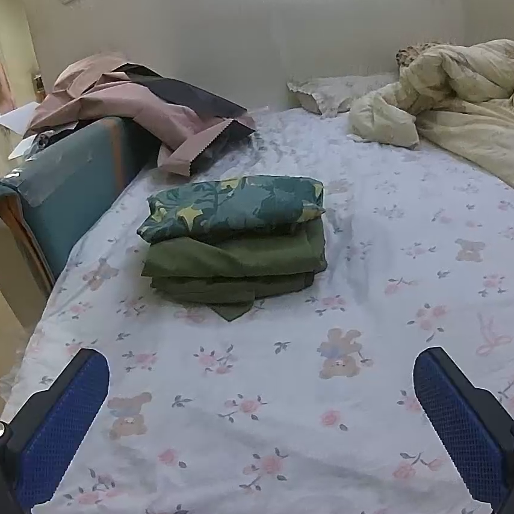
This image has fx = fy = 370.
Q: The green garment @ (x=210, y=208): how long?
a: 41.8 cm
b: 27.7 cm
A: b: 27.7 cm
